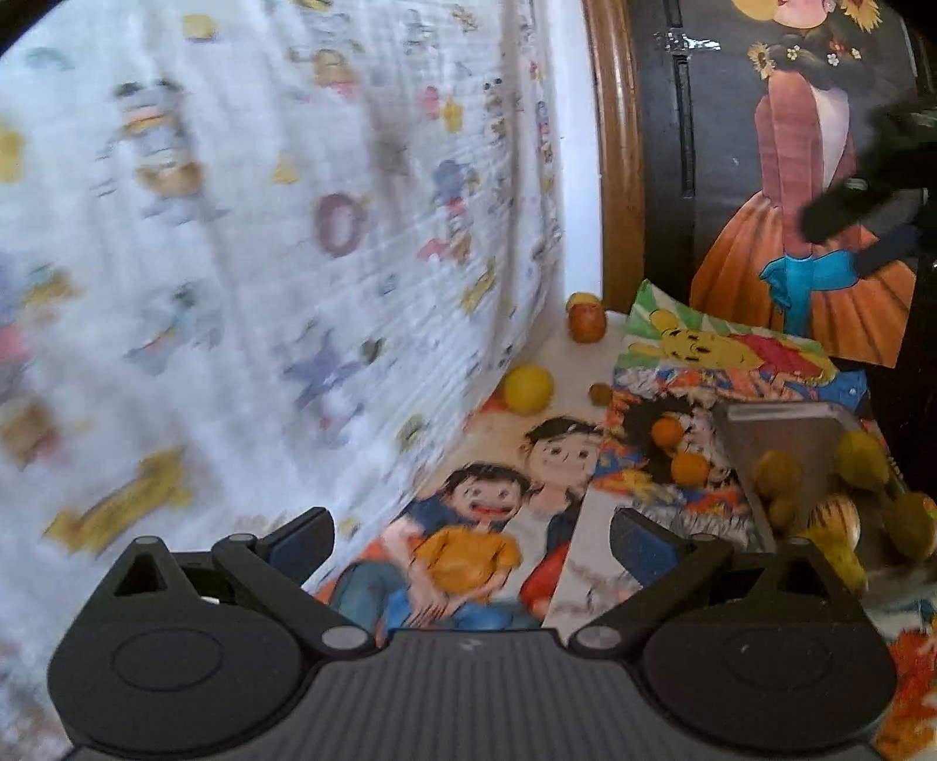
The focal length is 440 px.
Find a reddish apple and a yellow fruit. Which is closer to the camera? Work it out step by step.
Reddish apple: at (586, 324), depth ~ 64.0 cm
Yellow fruit: at (528, 390), depth ~ 46.8 cm
Compare the depths: 46.8 < 64.0
Closer to the camera: yellow fruit
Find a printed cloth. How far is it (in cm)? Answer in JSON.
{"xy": [263, 234], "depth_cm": 16.9}
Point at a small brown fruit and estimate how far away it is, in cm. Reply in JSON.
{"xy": [599, 393], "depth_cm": 48.9}
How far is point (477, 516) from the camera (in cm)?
35.2
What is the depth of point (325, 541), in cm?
12.9
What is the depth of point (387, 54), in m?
0.202
